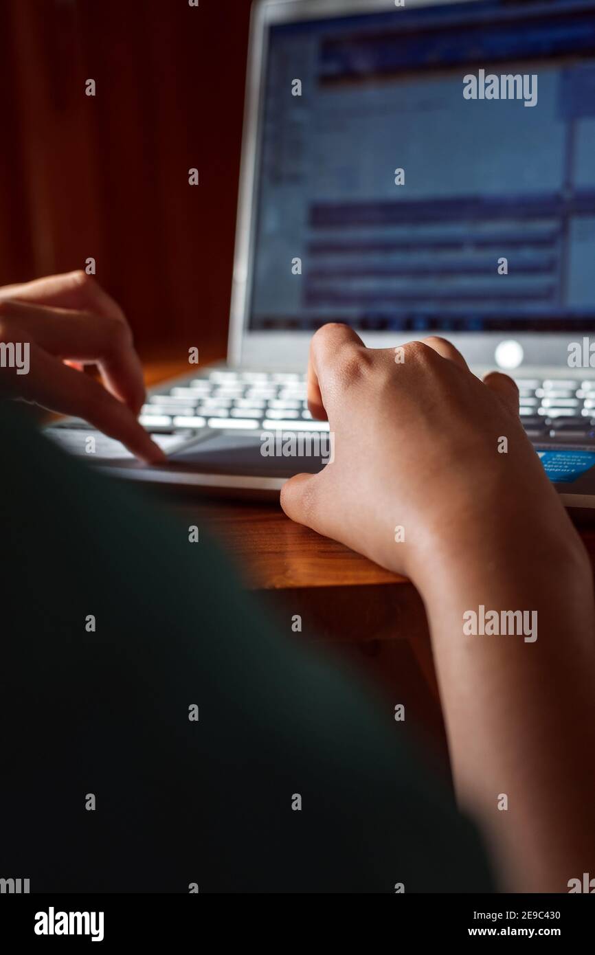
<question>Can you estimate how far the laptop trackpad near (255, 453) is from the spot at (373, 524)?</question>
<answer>0.136 metres.</answer>
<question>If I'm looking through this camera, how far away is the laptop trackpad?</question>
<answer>0.643 metres.</answer>
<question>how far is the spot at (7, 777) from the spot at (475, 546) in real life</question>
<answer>0.245 metres.</answer>
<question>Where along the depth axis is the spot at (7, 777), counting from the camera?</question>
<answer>0.466 metres.</answer>
